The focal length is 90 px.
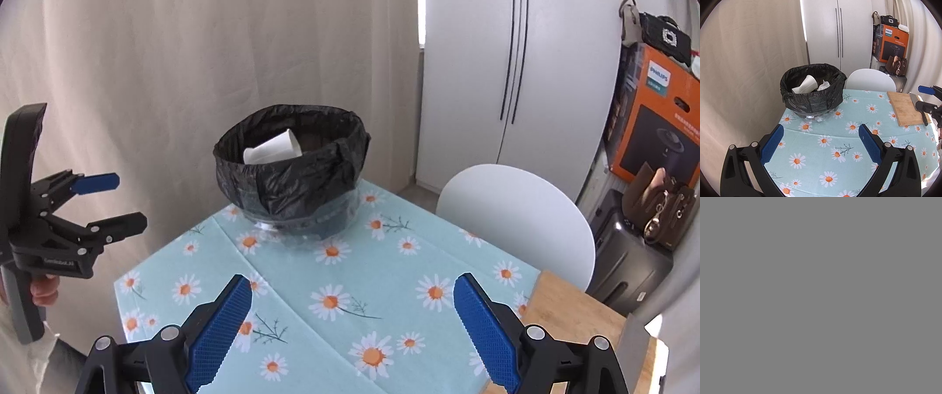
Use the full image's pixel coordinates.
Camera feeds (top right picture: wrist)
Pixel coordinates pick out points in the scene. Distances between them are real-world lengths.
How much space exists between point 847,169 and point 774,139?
0.291 meters

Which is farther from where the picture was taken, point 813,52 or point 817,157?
point 813,52

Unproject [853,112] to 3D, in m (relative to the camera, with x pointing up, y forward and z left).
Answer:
(-0.066, 0.423, -0.157)

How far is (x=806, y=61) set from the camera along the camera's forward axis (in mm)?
1335

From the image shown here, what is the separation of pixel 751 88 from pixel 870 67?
1575mm

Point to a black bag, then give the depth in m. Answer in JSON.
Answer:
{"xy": [813, 99], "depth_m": 0.268}

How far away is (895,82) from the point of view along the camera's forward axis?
87.4 centimetres

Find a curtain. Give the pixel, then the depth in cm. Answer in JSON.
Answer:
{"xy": [745, 68], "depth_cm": 34.4}

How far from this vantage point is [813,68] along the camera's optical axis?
43.9 centimetres

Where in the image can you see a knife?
[924, 118]

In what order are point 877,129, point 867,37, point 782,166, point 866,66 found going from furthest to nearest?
point 866,66, point 867,37, point 877,129, point 782,166

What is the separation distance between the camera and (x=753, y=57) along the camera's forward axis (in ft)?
1.271

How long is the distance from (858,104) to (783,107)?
62.6 cm

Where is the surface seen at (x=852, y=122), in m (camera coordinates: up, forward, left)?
(-0.105, 0.383, -0.139)

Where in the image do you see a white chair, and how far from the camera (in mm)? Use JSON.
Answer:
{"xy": [869, 80], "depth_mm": 601}

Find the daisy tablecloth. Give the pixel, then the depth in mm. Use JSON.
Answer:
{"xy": [828, 151], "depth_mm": 302}

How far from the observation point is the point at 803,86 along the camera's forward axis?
1.114 feet

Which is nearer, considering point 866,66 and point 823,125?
point 823,125

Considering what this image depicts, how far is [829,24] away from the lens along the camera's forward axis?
989 millimetres

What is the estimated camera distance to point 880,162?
0.053 meters

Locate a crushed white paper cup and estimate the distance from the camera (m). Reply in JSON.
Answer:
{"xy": [805, 87], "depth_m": 0.343}

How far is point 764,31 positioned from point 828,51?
3.420 feet

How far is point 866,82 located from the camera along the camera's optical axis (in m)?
0.608
